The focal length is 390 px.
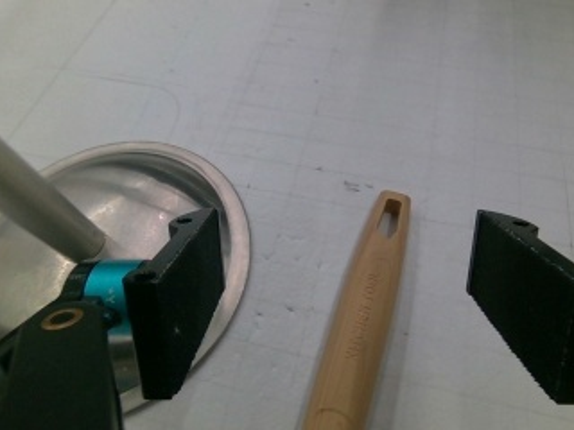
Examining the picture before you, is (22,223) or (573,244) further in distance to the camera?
(573,244)

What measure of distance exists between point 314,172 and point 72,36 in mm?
217

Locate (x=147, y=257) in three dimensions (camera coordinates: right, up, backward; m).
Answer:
(-0.068, -0.021, -0.196)

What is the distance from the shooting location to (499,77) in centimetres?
24.2

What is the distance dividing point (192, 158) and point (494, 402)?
189mm

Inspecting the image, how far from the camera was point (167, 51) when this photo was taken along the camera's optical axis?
27.8 cm

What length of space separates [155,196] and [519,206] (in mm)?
193

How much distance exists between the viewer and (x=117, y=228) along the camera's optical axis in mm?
204

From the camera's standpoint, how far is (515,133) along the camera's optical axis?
0.220 metres

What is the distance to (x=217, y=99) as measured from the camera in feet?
0.823

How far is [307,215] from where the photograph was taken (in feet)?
0.669

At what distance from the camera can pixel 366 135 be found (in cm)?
22.7

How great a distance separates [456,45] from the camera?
260 millimetres

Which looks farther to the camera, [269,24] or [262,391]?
[269,24]

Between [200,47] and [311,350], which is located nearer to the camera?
[311,350]

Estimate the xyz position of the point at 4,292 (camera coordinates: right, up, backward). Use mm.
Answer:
(-134, -37, -191)

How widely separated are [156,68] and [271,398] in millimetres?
221

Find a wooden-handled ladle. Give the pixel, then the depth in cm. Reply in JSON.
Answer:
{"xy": [361, 314], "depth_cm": 15.9}
